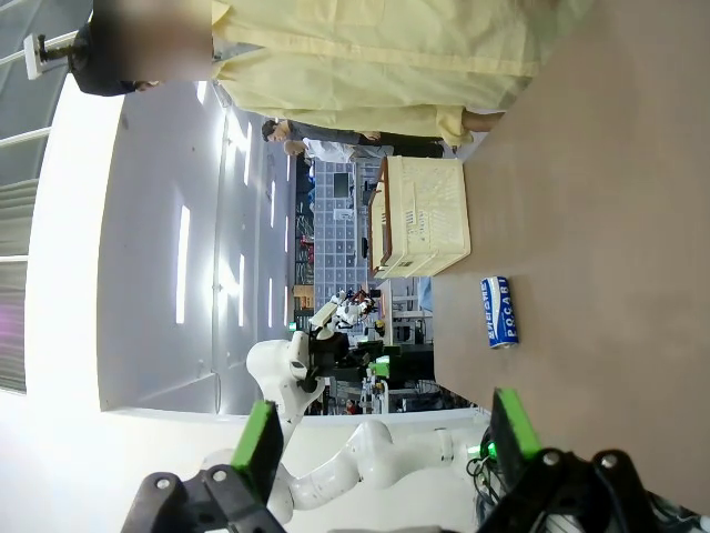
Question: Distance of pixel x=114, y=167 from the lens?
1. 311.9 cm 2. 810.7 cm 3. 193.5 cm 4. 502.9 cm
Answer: 3

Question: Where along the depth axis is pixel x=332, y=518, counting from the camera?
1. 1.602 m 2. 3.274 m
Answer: 1

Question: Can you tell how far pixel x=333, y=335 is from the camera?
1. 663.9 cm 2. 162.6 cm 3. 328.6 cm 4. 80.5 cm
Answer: 4

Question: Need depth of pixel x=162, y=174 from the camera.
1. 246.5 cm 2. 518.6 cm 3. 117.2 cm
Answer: 1

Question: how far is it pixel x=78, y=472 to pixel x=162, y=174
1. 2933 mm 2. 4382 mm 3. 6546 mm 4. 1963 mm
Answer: 4

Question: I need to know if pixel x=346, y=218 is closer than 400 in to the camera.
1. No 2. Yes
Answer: 2

